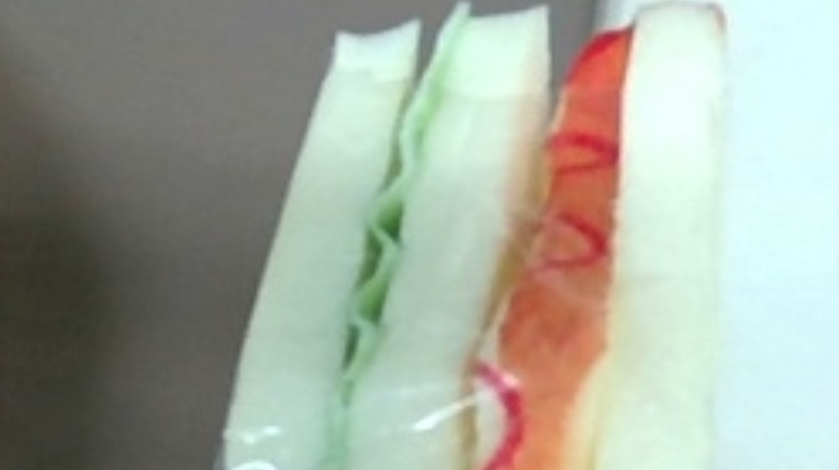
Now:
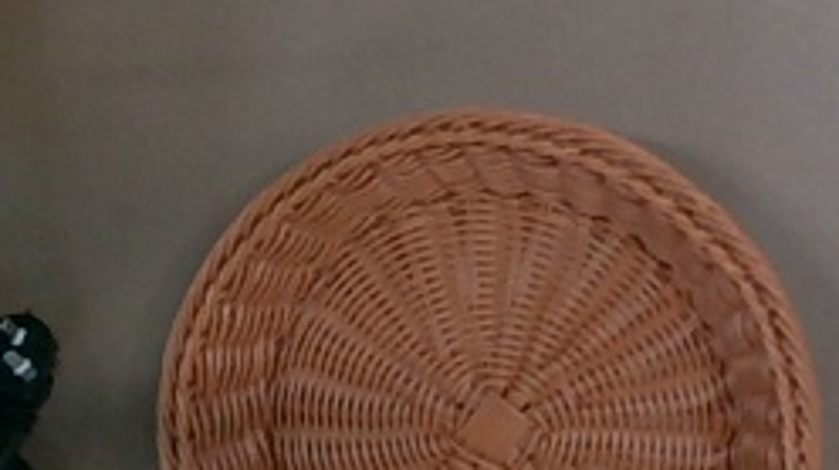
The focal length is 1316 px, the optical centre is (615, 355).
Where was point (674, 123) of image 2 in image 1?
out of view
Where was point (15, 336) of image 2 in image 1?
out of view
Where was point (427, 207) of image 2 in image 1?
out of view
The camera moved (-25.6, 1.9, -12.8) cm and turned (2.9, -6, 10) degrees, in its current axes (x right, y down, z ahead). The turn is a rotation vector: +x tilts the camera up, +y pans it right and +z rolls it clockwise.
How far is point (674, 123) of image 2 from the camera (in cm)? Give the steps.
Match in image 1: out of view, so can't triangulate
Depth by eye ≈ 60.1 cm
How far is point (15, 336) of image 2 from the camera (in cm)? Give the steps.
Match in image 1: out of view, so can't triangulate
Depth by eye ≈ 61.4 cm
